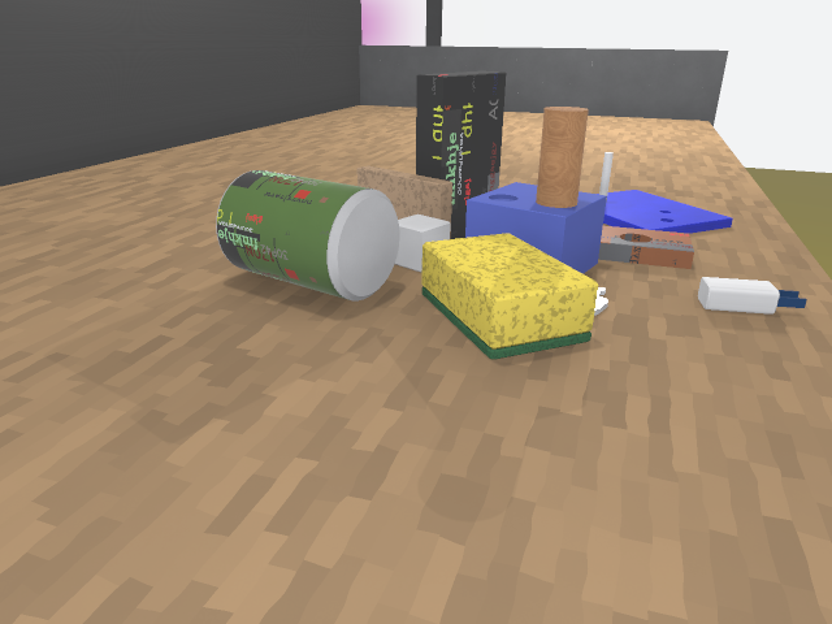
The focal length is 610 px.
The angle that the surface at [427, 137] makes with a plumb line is 0°.
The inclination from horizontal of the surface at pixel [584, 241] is 90°.
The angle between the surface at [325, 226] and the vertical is 31°.
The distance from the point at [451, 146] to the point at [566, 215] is 12.5 cm.
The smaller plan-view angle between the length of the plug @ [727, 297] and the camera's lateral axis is 10°.
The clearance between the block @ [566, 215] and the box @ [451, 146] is 3.9 cm.
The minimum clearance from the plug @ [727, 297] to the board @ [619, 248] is 6.0 cm.
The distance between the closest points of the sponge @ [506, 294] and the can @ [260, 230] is 2.3 cm.
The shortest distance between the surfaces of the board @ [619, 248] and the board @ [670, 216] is 1.9 cm.
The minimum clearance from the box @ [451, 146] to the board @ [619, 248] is 9.2 cm.
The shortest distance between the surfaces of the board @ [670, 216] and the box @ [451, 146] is 10.3 cm.
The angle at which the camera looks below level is 24°.
